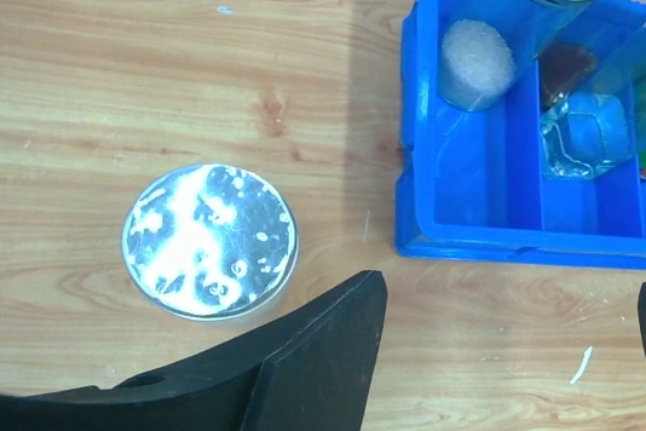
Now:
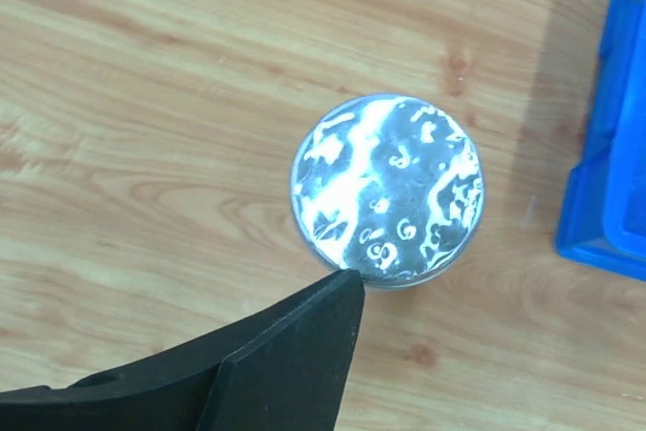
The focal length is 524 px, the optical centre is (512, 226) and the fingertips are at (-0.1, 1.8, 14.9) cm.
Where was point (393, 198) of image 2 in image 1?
[218, 246]
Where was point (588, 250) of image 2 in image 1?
[419, 245]
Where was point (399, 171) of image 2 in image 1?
[218, 224]
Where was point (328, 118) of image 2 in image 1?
[144, 196]
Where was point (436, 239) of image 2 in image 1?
[264, 269]
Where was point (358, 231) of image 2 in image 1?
[197, 279]
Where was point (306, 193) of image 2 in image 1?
[140, 261]
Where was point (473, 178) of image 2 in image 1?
[282, 214]
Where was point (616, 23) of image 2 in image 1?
[408, 48]
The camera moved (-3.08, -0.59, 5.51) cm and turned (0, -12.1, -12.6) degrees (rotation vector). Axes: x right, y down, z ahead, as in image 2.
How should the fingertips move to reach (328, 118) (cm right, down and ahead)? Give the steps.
Same point in image 1: (144, 196)
Lens distortion: too large to triangulate
Estimated depth ≈ 15.3 cm
Right of the camera = (x − centre x) × depth ÷ focal length = (328 − 512) × 15.3 ÷ 524 = -5.4 cm
Down from the camera = (y − centre y) × depth ÷ focal length = (118 − 226) × 15.3 ÷ 524 = -3.2 cm
Offset = (right, down, depth) − fingertips = (-5.4, -3.2, 15.3) − (-0.1, 1.8, 14.9) = (-5.3, -5.0, 0.4) cm
Is that point where the fingertips would close? no
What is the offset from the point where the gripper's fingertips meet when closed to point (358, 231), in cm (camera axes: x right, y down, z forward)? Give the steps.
Same point in image 1: (197, 279)
Lens distortion: too large to triangulate
Estimated depth ≈ 14.8 cm
Right of the camera = (x − centre x) × depth ÷ focal length = (358 − 512) × 14.8 ÷ 524 = -4.3 cm
Down from the camera = (y − centre y) × depth ÷ focal length = (231 − 226) × 14.8 ÷ 524 = 0.1 cm
Offset = (right, down, depth) − fingertips = (-4.3, 0.1, 14.8) − (-0.1, 1.8, 14.9) = (-4.2, -1.7, -0.1) cm
Is that point where the fingertips would close? maybe
